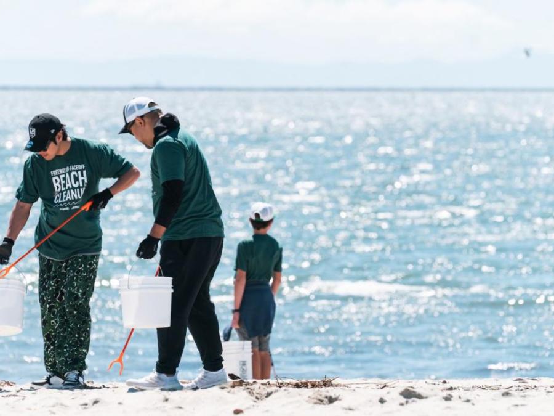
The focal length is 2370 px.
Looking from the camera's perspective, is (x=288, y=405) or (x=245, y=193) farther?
(x=245, y=193)

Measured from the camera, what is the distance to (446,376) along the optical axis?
2824 cm

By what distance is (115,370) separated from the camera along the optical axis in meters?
29.3

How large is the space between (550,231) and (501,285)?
16.7m

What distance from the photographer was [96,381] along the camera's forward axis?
1072 inches

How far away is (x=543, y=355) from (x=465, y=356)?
1.01 metres

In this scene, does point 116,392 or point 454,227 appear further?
point 454,227

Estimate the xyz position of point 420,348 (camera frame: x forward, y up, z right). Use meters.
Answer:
(31.85, -1.88, 1.93)

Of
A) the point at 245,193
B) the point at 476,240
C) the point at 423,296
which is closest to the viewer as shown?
the point at 423,296

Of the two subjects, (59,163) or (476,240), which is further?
(476,240)

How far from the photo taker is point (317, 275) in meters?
44.2

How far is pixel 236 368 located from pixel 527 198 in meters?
57.3

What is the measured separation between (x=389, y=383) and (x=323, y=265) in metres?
30.8

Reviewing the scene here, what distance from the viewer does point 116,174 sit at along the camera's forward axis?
1523 centimetres

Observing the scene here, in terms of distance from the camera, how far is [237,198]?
73.1 metres

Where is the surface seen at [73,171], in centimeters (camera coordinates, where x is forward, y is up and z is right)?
(1490, 23, -128)

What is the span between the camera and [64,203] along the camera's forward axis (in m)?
14.9

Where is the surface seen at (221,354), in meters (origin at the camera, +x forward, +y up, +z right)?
(15.02, -0.92, -0.35)

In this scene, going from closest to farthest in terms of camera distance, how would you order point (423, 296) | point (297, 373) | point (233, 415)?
point (233, 415), point (297, 373), point (423, 296)

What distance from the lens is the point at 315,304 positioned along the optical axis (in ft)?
127

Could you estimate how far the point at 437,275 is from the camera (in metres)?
43.9

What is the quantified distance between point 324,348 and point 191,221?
1789 cm

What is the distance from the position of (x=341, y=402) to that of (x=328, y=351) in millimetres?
17766
